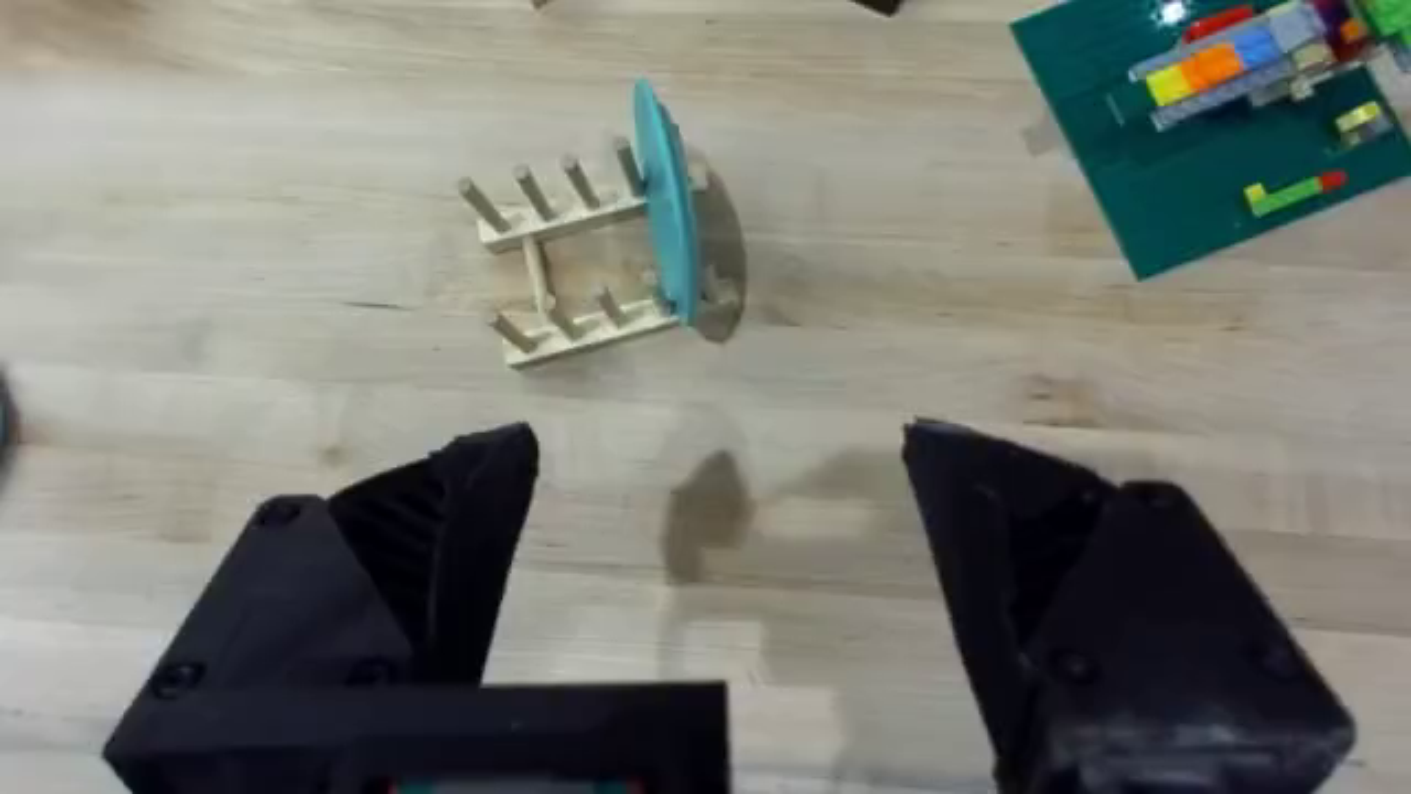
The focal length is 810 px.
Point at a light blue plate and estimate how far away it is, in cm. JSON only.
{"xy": [658, 135], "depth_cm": 33.0}
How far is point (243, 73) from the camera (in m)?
0.478
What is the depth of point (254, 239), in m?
0.459
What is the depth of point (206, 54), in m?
0.482
